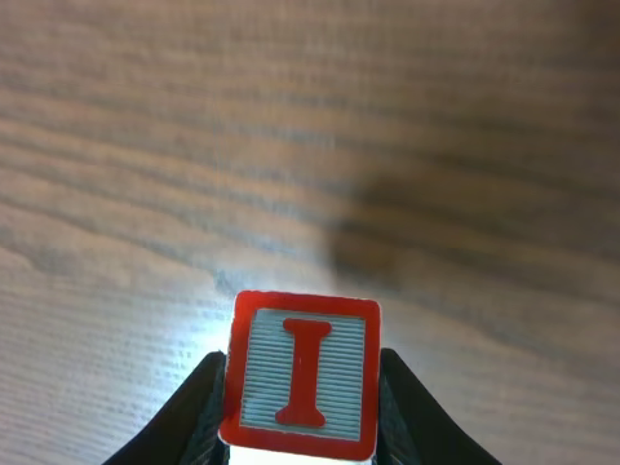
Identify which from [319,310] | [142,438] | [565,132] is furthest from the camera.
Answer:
[565,132]

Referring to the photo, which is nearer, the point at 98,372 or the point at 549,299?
the point at 549,299

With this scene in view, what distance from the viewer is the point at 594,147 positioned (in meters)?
0.13

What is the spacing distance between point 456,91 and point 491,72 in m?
0.01

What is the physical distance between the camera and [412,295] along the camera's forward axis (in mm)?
140

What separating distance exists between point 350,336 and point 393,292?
6.2 centimetres

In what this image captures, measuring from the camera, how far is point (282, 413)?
0.261 ft

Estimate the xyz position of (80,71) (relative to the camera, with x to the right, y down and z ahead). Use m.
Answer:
(-0.090, -0.063, 0.159)

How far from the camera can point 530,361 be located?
135 millimetres

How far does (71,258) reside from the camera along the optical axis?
164 mm

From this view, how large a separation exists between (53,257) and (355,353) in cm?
14.1

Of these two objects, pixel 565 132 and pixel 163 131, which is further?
pixel 163 131

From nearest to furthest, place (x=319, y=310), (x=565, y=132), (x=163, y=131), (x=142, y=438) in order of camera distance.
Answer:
(x=142, y=438) < (x=319, y=310) < (x=565, y=132) < (x=163, y=131)

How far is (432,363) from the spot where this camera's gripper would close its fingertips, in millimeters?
64

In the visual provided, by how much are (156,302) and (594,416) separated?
0.15 metres

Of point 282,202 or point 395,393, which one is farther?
point 282,202

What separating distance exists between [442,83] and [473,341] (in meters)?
0.08

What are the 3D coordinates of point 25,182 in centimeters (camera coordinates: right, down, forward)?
(-11.7, -2.0, 16.6)

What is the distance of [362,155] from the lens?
0.14 meters

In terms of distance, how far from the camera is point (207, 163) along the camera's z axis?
0.15 meters

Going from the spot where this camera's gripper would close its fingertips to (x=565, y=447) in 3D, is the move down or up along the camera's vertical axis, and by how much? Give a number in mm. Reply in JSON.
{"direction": "down", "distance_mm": 33}

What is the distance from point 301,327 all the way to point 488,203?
0.273 ft

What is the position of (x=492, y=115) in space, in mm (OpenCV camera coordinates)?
(57, -37, 134)

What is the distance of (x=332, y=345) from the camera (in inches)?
3.22

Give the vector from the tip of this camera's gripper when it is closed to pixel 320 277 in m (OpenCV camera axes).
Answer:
(0.008, -0.019, 0.051)

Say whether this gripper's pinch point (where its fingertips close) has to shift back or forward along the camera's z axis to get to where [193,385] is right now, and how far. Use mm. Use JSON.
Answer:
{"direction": "back", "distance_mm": 17}

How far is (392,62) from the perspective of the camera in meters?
0.14
